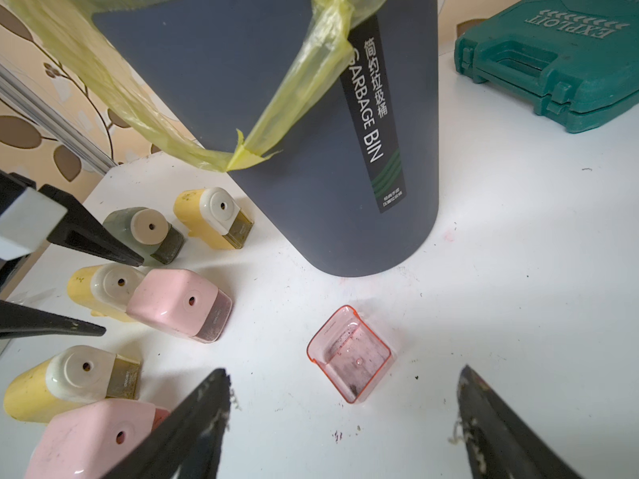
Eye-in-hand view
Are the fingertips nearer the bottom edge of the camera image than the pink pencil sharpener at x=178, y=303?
Yes.

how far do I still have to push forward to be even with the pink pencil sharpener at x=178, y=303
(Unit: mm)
Around 152 millimetres forward.

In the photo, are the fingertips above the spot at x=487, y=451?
Yes.

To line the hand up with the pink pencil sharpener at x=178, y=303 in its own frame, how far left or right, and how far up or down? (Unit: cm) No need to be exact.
Move 17 centimetres to the left and 9 centimetres down.

